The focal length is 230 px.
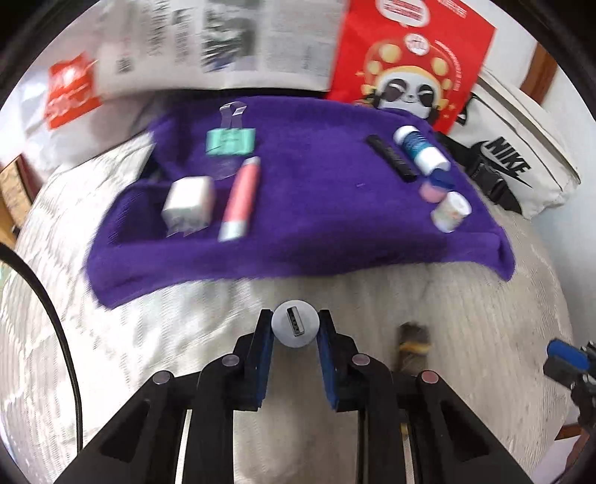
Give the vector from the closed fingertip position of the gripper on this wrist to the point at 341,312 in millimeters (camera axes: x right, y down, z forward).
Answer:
(31, 1, 17)

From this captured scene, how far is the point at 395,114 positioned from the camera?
250 mm

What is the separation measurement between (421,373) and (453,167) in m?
0.259

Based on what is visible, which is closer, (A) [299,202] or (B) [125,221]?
(B) [125,221]

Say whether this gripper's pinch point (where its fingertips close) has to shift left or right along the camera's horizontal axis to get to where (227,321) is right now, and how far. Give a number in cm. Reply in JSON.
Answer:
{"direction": "left", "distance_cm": 4.1}

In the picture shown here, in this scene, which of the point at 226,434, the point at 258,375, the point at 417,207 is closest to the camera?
the point at 226,434

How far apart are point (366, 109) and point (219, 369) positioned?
1.023 ft

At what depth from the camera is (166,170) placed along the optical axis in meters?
0.159

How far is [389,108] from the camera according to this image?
249 millimetres

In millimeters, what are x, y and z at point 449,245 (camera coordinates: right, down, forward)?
(120, -10, 147)

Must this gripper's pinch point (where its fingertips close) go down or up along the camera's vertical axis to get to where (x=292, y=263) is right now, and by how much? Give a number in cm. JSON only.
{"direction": "up", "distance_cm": 3.2}

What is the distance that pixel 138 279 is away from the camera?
118 millimetres

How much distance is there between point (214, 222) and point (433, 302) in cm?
18.4

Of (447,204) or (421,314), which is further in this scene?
(447,204)

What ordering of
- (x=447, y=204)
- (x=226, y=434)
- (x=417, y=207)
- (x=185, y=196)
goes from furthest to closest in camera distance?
(x=417, y=207) → (x=447, y=204) → (x=185, y=196) → (x=226, y=434)

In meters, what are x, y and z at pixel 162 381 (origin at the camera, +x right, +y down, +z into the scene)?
(-0.047, 0.044, 0.063)

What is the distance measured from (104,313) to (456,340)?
274 mm

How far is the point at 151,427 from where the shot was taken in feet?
0.136

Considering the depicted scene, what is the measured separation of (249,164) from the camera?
0.180m

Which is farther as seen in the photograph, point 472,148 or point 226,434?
point 472,148

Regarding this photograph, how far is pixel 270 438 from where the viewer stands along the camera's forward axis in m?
0.103

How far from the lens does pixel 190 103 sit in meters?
0.198

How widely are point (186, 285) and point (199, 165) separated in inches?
4.68

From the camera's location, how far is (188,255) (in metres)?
0.115

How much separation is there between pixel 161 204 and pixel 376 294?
0.574ft

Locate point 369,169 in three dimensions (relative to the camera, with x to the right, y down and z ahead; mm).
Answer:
(79, -93, 219)

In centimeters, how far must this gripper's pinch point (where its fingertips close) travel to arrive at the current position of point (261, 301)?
2.6
